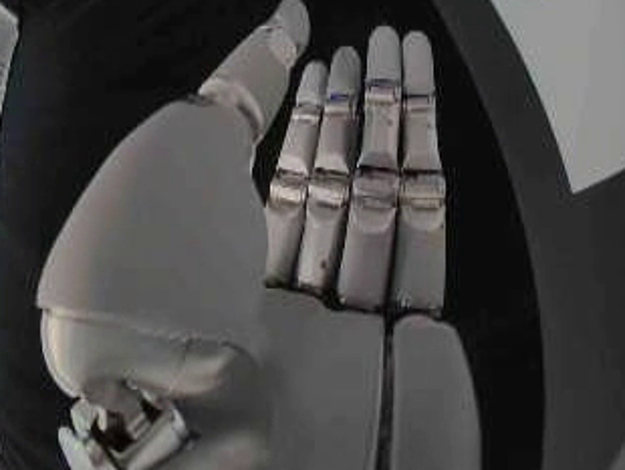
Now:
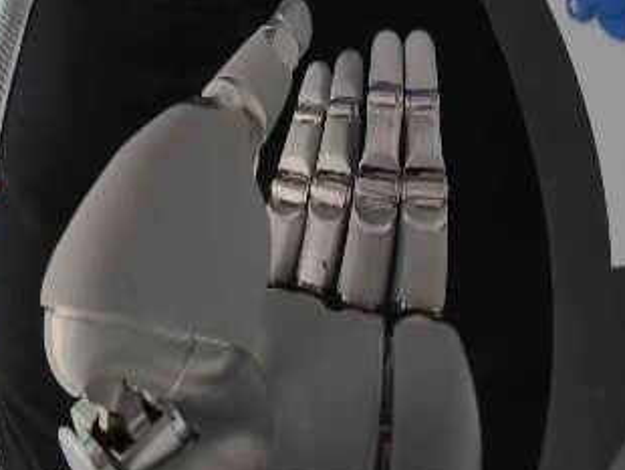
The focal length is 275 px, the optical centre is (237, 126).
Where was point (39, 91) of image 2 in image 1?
[27, 133]
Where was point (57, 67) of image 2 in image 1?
[43, 108]
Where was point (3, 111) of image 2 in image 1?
out of view
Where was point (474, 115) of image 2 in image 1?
[441, 98]
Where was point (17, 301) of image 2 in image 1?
[18, 343]
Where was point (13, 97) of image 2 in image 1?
[0, 140]
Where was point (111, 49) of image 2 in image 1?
[96, 85]
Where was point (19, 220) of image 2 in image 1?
[15, 262]
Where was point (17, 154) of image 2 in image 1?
[8, 197]
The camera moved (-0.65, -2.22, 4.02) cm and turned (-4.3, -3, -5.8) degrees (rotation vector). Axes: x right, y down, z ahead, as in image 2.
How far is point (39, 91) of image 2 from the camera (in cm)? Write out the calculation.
In image 1: (27, 133)
Lens distortion: too large to triangulate
Estimated depth ≈ 106.1 cm
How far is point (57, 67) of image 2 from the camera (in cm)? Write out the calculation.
In image 1: (43, 108)
Lens distortion: too large to triangulate
Estimated depth ≈ 103.8 cm
